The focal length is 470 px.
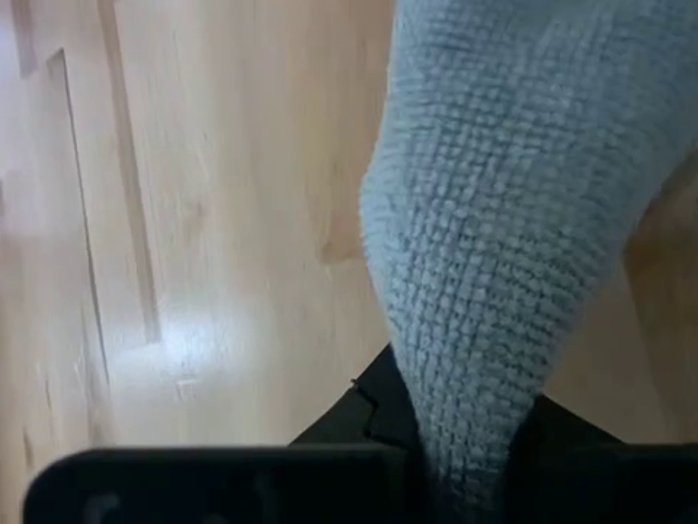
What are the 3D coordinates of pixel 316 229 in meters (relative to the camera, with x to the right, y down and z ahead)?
(-0.011, -0.012, 0.172)

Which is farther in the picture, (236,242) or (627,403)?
(236,242)

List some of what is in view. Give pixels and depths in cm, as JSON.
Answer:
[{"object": "grey towel", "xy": [525, 189], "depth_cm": 7.6}]

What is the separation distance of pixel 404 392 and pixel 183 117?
0.179 meters

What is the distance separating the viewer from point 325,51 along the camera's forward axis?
16.9 centimetres

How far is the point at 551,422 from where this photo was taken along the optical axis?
61mm

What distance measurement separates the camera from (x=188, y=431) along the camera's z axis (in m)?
0.213

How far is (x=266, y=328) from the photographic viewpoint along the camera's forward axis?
0.614 feet

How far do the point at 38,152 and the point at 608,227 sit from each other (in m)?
0.300

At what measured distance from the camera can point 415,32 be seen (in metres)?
0.085

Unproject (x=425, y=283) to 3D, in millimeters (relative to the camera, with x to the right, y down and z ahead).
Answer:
(12, 3, 76)

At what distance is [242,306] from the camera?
194 millimetres

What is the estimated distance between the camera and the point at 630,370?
0.114 meters

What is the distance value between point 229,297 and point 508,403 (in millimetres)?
151

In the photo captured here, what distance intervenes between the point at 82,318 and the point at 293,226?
0.150m

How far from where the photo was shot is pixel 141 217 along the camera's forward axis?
0.748ft

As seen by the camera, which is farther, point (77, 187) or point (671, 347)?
point (77, 187)

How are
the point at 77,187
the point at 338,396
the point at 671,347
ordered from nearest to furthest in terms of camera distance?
the point at 671,347 → the point at 338,396 → the point at 77,187
